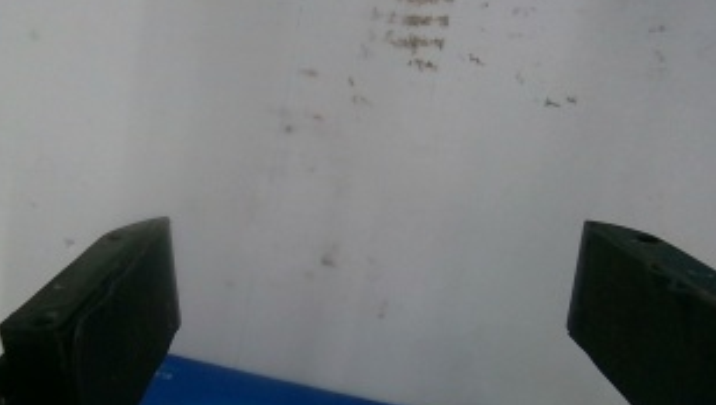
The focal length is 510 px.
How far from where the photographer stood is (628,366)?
8.2 cm

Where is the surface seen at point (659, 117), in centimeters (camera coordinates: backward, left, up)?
(-26.4, -15.1, 4.3)

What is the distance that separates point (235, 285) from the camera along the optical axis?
0.287 metres

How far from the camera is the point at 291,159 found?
276 millimetres

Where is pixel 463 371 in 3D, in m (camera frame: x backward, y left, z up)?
(-0.286, -0.059, -0.095)

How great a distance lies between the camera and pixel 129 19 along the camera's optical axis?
27.1 cm

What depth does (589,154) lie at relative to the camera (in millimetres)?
268

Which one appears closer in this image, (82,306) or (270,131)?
(82,306)

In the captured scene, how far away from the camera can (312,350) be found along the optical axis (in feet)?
0.948

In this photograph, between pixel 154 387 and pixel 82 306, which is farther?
pixel 154 387

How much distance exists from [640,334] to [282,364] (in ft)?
0.791

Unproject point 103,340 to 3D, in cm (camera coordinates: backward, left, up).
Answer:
(-6.8, 3.6, -1.9)

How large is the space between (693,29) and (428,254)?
17.0cm

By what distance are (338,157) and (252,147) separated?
0.157ft

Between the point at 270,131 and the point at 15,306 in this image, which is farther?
the point at 15,306

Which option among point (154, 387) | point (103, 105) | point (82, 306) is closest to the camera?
point (82, 306)

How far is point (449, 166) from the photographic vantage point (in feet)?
0.892

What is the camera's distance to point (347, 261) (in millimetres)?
281

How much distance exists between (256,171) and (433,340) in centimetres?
13.7

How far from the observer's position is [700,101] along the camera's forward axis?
0.262 metres

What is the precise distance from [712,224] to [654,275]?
23.8 cm

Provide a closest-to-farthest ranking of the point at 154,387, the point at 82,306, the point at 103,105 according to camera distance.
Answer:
the point at 82,306
the point at 154,387
the point at 103,105
